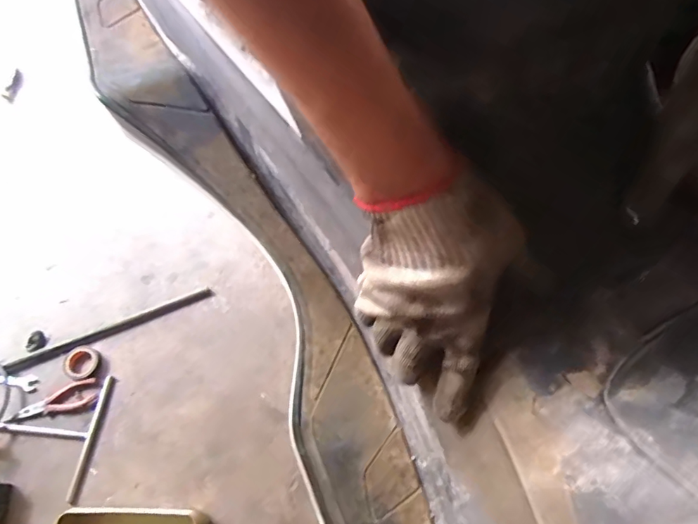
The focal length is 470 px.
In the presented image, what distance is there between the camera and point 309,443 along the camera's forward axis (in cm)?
46.9

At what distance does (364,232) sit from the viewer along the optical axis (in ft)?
1.209

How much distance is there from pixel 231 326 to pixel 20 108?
885 millimetres

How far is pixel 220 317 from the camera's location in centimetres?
88.8

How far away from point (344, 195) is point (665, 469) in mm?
261

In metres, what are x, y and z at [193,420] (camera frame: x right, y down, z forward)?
(-0.264, 0.269, 0.807)

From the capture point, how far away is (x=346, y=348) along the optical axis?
0.497 m

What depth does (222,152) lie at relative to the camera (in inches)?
19.61

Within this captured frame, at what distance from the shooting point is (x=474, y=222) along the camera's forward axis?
277 millimetres

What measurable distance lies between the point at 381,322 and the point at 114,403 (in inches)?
26.74

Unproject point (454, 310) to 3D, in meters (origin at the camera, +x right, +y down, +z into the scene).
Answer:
(0.065, 0.030, 0.291)

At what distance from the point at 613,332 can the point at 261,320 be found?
2.162 ft

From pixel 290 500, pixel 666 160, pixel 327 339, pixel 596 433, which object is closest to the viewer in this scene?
pixel 596 433

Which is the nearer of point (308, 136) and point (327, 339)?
point (308, 136)

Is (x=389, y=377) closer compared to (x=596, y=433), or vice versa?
(x=596, y=433)

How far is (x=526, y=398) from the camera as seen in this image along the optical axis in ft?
1.015

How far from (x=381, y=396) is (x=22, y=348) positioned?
754mm

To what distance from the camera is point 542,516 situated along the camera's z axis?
29.2 centimetres

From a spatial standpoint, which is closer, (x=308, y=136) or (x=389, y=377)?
(x=308, y=136)

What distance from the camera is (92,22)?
55.3 centimetres

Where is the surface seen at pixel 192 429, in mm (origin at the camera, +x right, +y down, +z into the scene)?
(-264, 283, 800)

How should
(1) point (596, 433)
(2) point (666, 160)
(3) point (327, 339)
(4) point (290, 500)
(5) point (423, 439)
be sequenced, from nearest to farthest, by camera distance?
1. (1) point (596, 433)
2. (2) point (666, 160)
3. (5) point (423, 439)
4. (3) point (327, 339)
5. (4) point (290, 500)

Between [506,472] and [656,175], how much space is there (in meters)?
0.226
